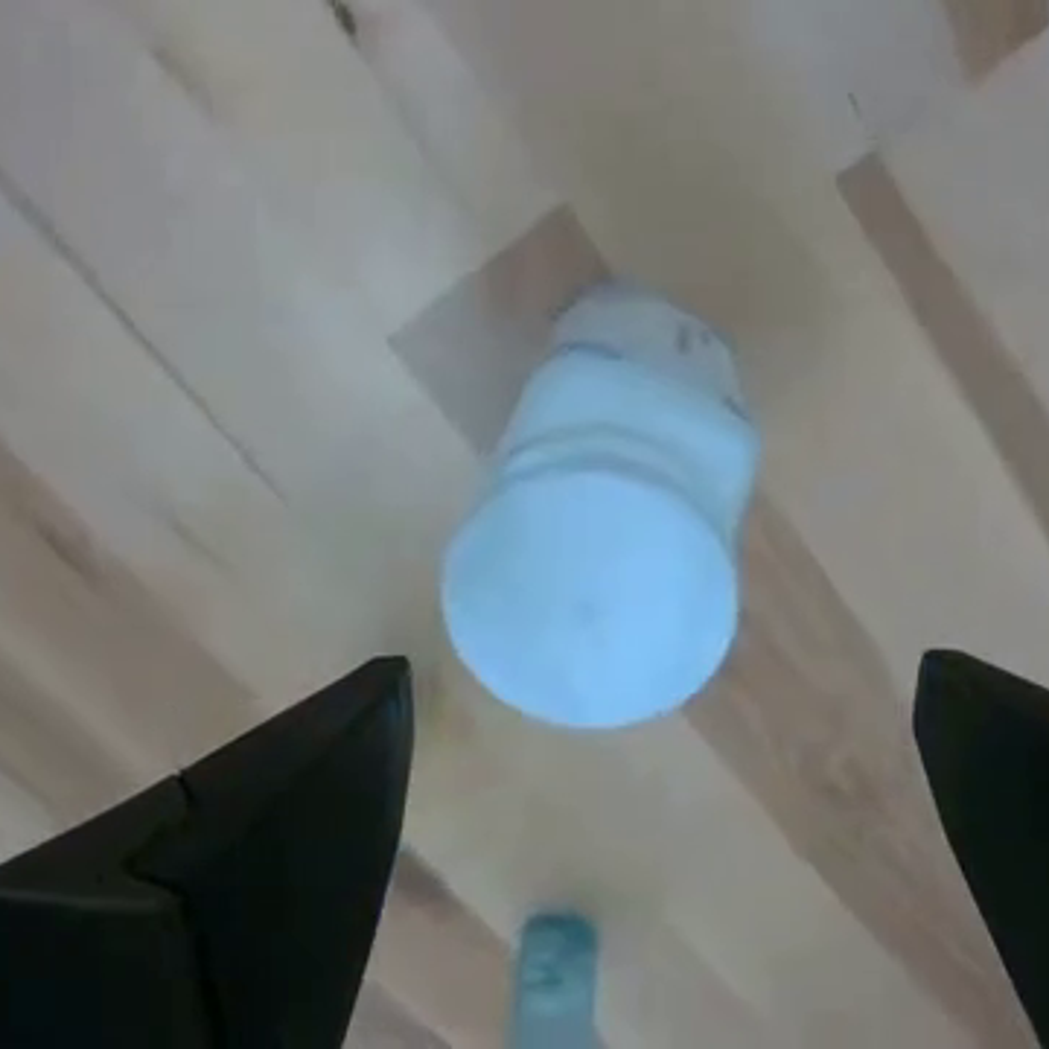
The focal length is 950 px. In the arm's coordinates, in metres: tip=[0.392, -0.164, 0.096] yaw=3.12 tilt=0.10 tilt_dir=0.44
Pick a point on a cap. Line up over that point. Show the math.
Cap: pixel (590, 595)
Spot straight below the gripper: (665, 635)
Error right in the image ≈ -0.010 m
Error up in the image ≈ 0.006 m
Image right, in the arm's axes = (cos(yaw), sin(yaw)) = (cos(3.12), sin(3.12)) = (-1.000, 0.022)
Image up, in the arm's axes = (-sin(yaw), cos(yaw)) = (-0.022, -1.000)
Move = error right × image right + error up × image up = -0.010 × (-1.000, 0.022) + 0.006 × (-0.022, -1.000) = (0.010, -0.006) m
Target = tip + move = (0.392, -0.164) + (0.010, -0.006) = (0.402, -0.170) m
Distance to move = √(0.010² + (-0.006)²) = 0.012 m
Lined up already (within 0.02 m)? 0.012 < 0.02, so yes
